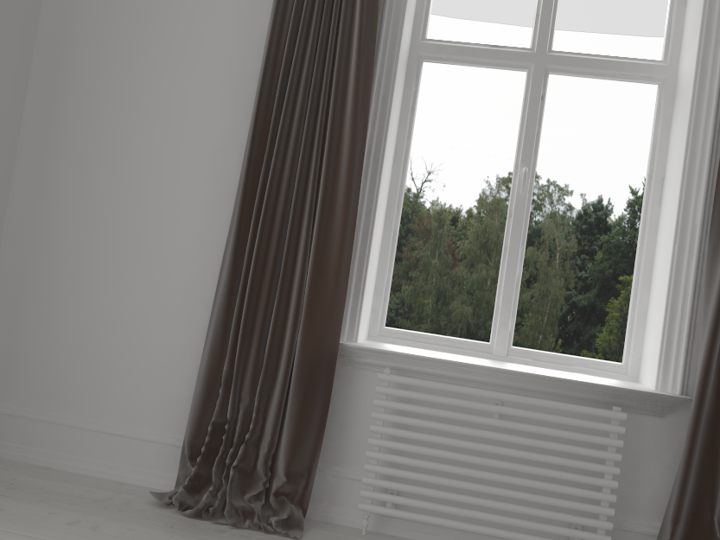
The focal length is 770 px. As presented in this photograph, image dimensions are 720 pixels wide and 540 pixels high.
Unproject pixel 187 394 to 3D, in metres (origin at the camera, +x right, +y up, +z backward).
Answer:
(-0.68, -0.49, -3.04)

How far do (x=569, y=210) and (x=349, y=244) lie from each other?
0.99 metres

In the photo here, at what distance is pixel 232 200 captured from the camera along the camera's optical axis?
305 centimetres

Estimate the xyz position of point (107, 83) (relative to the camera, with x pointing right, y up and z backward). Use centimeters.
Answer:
(-105, 77, -315)

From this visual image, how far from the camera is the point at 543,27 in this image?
322 cm

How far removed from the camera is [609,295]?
125 inches

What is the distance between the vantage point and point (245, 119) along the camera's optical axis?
3056mm

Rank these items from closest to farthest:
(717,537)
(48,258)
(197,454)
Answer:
(717,537), (197,454), (48,258)

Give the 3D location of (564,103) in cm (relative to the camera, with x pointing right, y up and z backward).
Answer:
(87, 71, -323)

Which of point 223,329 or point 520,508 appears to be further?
point 223,329

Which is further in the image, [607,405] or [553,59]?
[553,59]

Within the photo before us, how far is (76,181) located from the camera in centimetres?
315

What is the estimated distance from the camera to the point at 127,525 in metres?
2.56

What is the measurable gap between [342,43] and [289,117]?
1.13ft

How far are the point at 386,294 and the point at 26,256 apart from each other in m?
1.51

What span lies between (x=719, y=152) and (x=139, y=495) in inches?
98.2

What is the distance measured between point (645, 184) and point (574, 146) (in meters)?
0.33

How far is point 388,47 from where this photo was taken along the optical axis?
2997 millimetres

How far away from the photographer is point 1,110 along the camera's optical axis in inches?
120

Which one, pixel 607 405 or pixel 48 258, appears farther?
pixel 48 258

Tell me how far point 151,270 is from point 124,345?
32 centimetres

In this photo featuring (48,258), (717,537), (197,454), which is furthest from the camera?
(48,258)

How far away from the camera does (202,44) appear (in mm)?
3099
